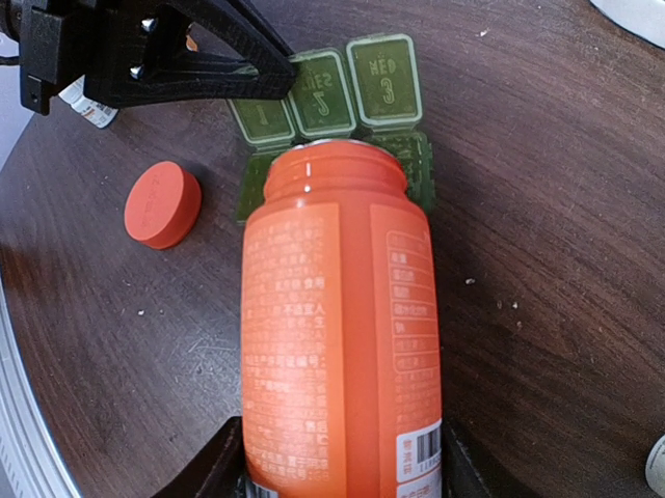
Q1. Pixel (391, 205) — depth? Report lengths in m. No need to be exact. Answer in JSON.
A1. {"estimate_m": 0.08}

Q2. Let me check the distance from pixel (483, 206) to pixel (391, 205). Report lengths in m. No need to be exact. Answer in JSON.
A2. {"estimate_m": 0.08}

Q3. How far is pixel (406, 241) from where the picture was taken? Report lengths in m. No need to be exact. Answer in JSON.
A3. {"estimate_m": 0.08}

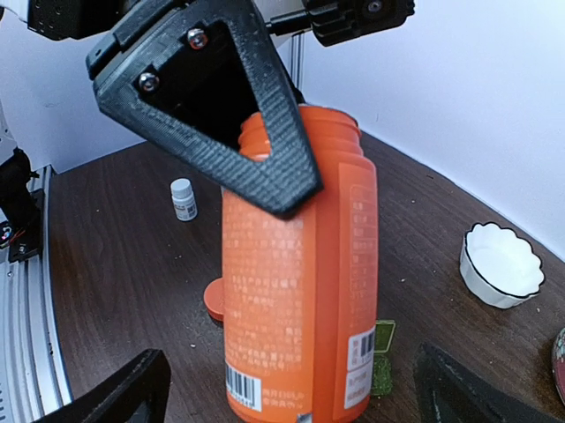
Q4. Pixel (171, 343) — depth? Report lengths in m. No need to be exact. Answer in JSON.
A4. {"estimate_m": 0.29}

Q5. Let me check the distance from pixel (403, 343) to pixel (215, 65). Report lengths in m. No need to be exact. Answer in JSON.
A5. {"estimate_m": 0.32}

Q6. How far is pixel (348, 55) from where the picture was taken? Report lengths in m. No need to be exact. Answer in JSON.
A6. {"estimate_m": 0.68}

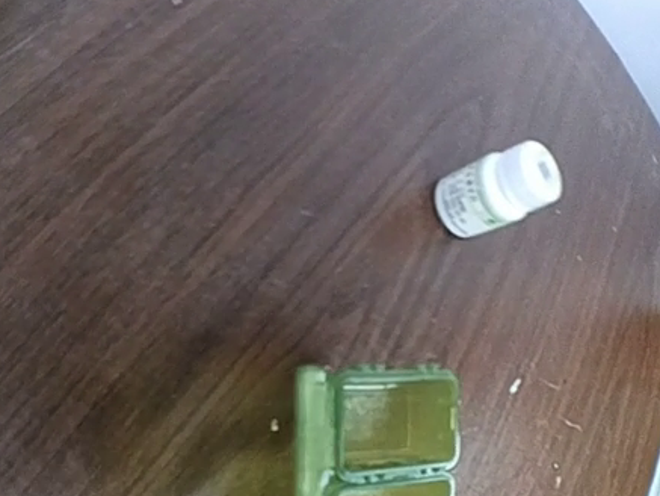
Q7. Pixel (653, 260) — depth? Report lengths in m. No need to be exact. Answer in JSON.
A7. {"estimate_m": 0.34}

Q8. Let me check the distance from pixel (135, 260) to pixel (6, 74). Report lengths in m. No need to be exact. Answer in JSON.
A8. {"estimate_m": 0.08}

Q9. How far is pixel (135, 260) from where the picture was taken? Report lengths in m. No need to be exact. Answer in JSON.
A9. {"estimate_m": 0.15}

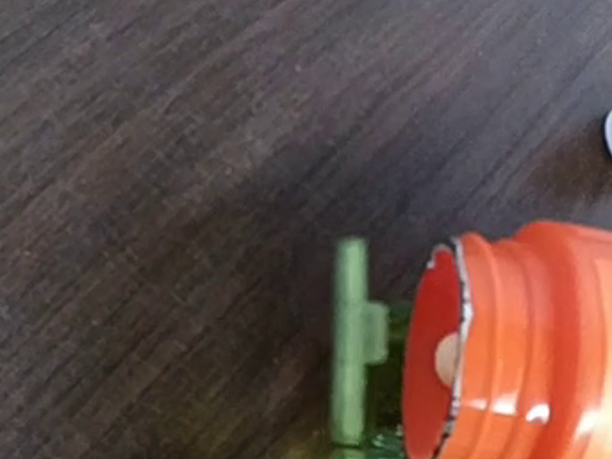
Q10. Pixel (195, 242) — depth? Report lengths in m. No need to be exact. Answer in JSON.
A10. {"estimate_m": 0.14}

Q11. Let me check the distance from pixel (448, 270) to pixel (418, 275). Report lengths in m. No need to be exact. Answer in JSON.
A11. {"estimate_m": 0.06}

Q12. How far is pixel (418, 275) from where the picture was taken? Report lengths in m. No need to be exact. Answer in JSON.
A12. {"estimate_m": 0.15}

